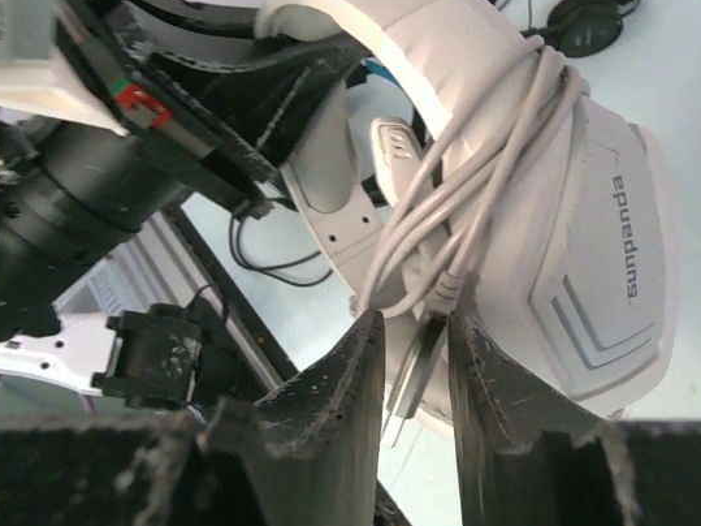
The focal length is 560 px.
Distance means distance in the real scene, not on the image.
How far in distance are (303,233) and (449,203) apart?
0.485 metres

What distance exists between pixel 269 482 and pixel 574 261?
124mm

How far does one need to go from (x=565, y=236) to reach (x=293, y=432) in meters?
0.102

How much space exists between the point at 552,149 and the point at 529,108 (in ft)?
0.044

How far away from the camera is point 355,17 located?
163 millimetres

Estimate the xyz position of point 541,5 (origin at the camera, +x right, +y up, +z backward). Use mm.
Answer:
(210, 283, -589)

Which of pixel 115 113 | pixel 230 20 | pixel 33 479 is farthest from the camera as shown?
pixel 230 20

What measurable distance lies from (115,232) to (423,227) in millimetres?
141

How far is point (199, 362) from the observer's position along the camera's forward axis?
53.3 cm

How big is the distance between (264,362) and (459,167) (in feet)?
1.583

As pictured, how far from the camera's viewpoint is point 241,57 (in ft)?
0.710

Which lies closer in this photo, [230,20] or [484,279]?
[484,279]

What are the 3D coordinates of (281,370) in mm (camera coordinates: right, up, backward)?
(-69, -110, -591)

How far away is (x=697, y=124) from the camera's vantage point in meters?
0.471

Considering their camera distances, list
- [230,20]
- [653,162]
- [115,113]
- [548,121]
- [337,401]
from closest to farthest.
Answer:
1. [337,401]
2. [548,121]
3. [653,162]
4. [115,113]
5. [230,20]

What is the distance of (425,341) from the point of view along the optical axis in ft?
0.519

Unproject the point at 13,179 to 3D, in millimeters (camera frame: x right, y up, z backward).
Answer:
(-121, 30, -216)

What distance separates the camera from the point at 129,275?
2.364 feet

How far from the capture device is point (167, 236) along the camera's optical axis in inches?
28.22

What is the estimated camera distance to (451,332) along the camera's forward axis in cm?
14.1

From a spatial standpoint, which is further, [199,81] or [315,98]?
[315,98]

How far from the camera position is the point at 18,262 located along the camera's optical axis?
8.86 inches

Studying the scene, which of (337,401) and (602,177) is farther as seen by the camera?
(602,177)
